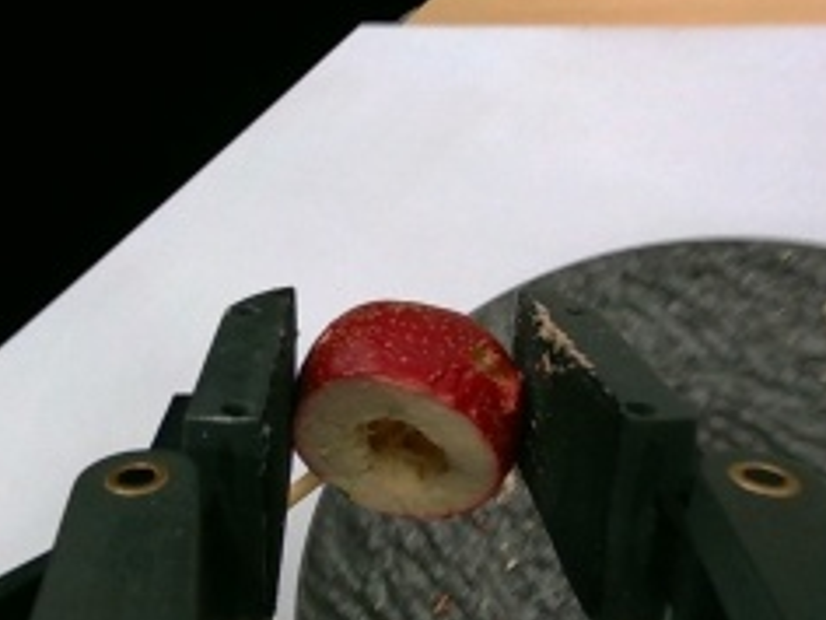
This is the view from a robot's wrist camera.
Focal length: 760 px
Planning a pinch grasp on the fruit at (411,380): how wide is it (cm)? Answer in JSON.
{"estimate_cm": 2.7}
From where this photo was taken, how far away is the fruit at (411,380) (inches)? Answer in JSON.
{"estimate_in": 3.3}
